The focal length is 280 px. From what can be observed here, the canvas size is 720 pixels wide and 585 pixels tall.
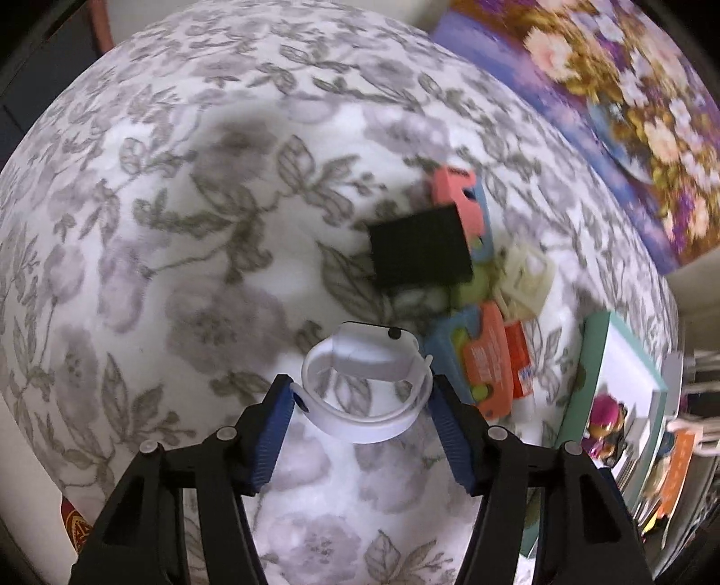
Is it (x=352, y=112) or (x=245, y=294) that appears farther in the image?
(x=352, y=112)

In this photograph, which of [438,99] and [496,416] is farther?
[438,99]

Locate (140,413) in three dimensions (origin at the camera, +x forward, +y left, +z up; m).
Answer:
(0.120, 0.132, -0.063)

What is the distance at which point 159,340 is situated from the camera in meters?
0.13

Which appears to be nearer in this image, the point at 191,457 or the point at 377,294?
the point at 191,457

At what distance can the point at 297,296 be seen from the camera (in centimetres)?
15.2

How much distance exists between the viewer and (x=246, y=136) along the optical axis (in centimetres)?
16.1

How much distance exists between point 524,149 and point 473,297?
20.4 cm

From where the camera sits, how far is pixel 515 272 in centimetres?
16.1

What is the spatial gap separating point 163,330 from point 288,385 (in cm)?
9.1

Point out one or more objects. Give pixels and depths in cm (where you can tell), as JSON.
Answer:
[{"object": "white smartwatch", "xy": [367, 383]}, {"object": "black adapter", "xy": [420, 245], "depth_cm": 13.5}]

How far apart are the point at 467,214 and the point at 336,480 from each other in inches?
7.20

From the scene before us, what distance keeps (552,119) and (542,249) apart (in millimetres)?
258

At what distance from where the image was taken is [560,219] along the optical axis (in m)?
0.21

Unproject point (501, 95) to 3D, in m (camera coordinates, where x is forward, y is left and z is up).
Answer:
(0.239, -0.183, 0.275)

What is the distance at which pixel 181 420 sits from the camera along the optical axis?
0.414ft

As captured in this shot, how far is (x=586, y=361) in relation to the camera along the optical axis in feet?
0.59

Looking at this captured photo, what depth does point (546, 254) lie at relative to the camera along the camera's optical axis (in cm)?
19.8
